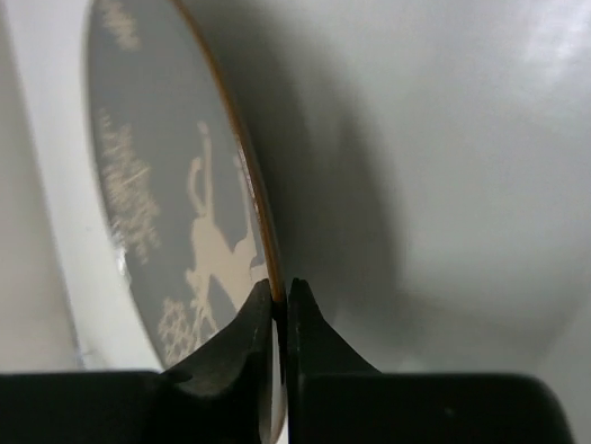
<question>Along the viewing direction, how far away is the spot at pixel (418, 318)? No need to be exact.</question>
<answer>Roughly 14 centimetres</answer>
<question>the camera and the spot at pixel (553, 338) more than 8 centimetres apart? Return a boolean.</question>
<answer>True</answer>
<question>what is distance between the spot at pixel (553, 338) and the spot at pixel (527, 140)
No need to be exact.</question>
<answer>Roughly 5 centimetres</answer>
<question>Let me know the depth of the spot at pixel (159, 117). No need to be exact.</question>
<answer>Roughly 20 centimetres</answer>
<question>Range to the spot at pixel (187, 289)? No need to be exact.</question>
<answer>Roughly 23 centimetres</answer>
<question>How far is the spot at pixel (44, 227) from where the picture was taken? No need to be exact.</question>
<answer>Roughly 61 centimetres</answer>
